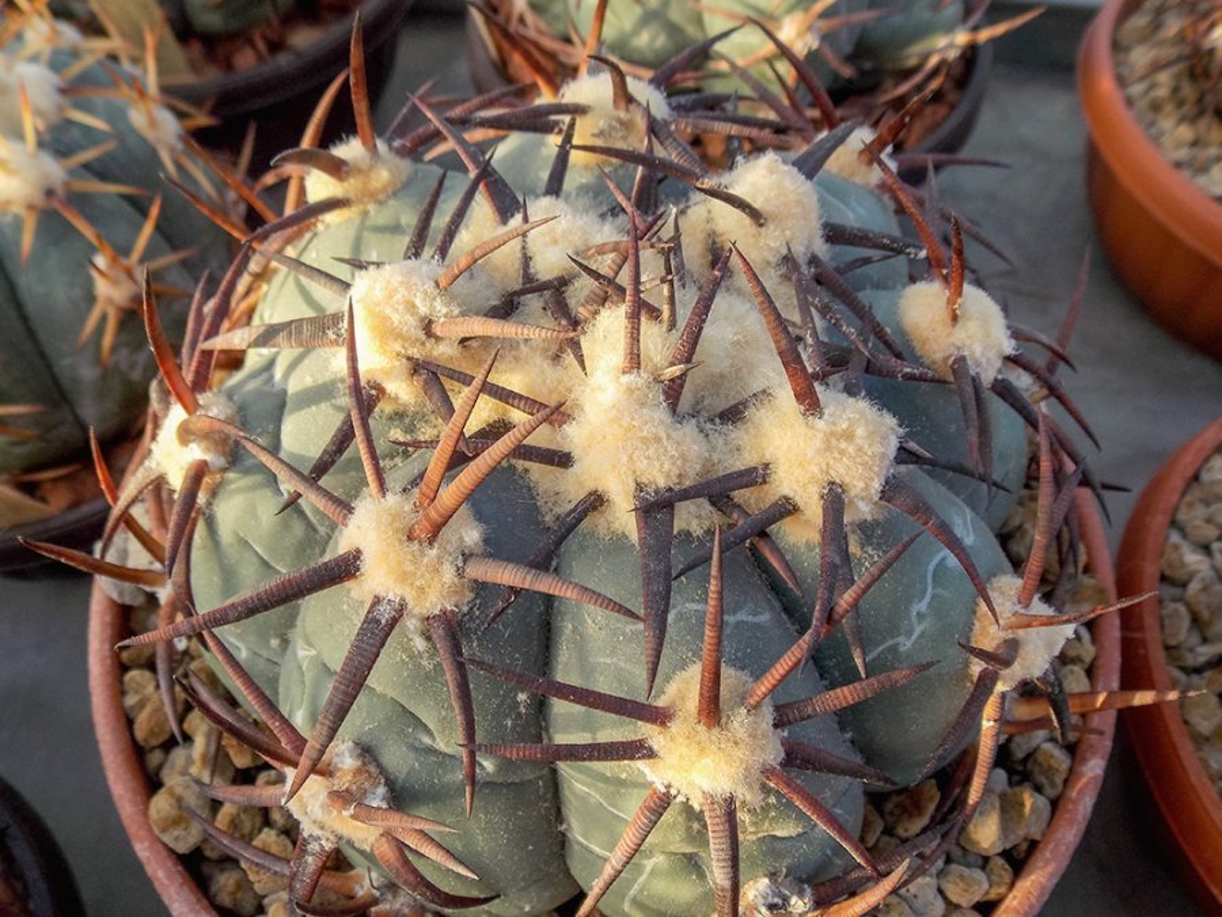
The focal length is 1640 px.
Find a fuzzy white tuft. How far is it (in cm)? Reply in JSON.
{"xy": [625, 431], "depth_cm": 17.8}
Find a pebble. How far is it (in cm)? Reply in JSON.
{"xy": [177, 815], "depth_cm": 23.7}
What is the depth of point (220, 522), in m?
0.206
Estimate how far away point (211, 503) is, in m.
0.208
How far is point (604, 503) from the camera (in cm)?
18.4
